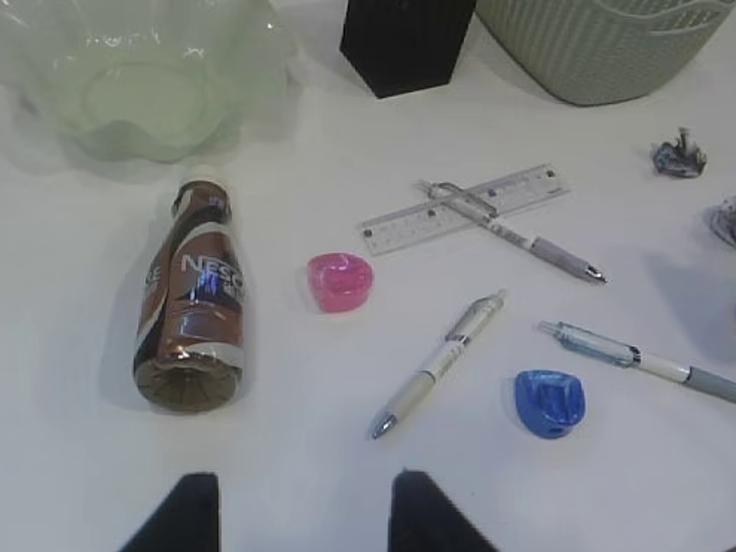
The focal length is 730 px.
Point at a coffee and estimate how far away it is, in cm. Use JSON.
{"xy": [194, 298], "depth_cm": 38.8}
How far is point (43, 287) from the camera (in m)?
0.449
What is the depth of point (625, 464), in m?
0.431
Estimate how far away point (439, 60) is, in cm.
60.0
